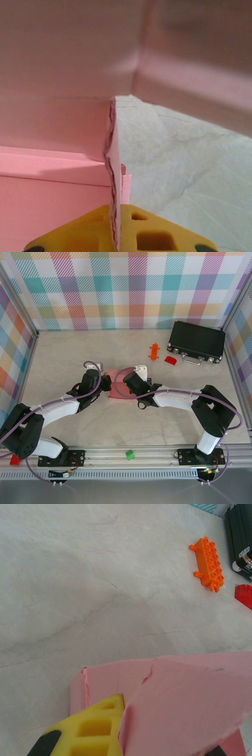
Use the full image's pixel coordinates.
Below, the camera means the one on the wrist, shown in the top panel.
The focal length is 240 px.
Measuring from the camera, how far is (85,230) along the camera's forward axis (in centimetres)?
7.1

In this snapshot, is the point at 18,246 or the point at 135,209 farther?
the point at 18,246

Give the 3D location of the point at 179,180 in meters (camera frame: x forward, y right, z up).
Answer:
(0.181, 0.040, -0.040)

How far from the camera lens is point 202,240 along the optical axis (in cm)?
6.5

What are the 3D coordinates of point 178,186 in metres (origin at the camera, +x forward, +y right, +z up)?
(0.179, 0.038, -0.045)

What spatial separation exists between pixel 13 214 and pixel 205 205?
0.14 m

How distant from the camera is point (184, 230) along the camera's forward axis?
71 millimetres

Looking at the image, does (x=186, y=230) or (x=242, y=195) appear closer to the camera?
(x=186, y=230)

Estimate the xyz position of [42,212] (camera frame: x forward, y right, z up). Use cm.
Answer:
(16.8, -6.0, -6.2)

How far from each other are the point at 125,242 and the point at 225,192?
0.450 feet

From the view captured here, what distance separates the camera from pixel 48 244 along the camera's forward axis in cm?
6.3

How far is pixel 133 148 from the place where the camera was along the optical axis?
0.19m

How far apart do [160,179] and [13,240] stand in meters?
0.11

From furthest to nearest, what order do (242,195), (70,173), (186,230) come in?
(242,195) → (70,173) → (186,230)

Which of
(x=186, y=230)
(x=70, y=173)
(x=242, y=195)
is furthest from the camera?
(x=242, y=195)

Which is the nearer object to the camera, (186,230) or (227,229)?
(186,230)

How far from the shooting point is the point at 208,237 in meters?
0.17

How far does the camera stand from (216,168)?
186 mm

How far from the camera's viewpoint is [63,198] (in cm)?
17.2

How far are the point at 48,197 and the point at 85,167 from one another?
4.9 centimetres

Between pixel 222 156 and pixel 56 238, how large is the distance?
156 millimetres

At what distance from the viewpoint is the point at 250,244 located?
165 millimetres
